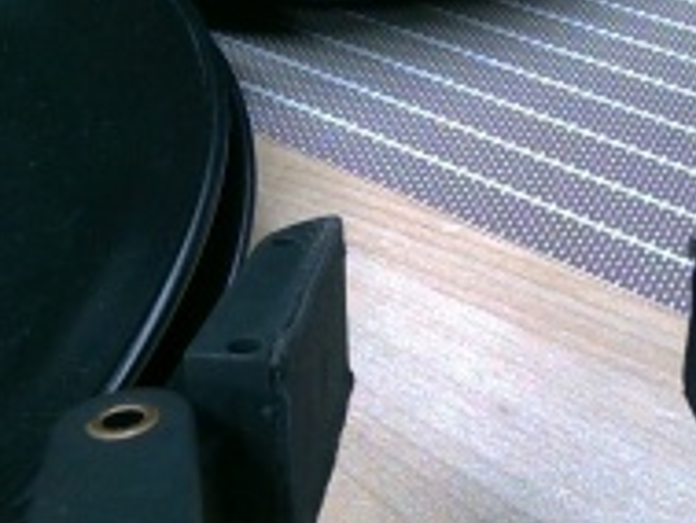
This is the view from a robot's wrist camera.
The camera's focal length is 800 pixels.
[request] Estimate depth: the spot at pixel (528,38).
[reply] The spot at pixel (528,38) sits about 208 mm away.
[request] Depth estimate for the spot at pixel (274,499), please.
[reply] About 76 mm from the camera.
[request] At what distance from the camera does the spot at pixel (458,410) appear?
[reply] 144 mm from the camera.
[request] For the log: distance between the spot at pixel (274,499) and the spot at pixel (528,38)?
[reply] It's about 164 mm.
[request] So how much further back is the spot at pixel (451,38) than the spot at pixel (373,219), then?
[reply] Around 36 mm, I think.
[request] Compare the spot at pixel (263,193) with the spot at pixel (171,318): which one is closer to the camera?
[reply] It looks like the spot at pixel (171,318) is nearer.
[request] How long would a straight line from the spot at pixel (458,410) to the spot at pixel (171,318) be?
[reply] Somewhere around 54 mm.
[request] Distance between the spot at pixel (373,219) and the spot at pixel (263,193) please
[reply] About 27 mm apart.
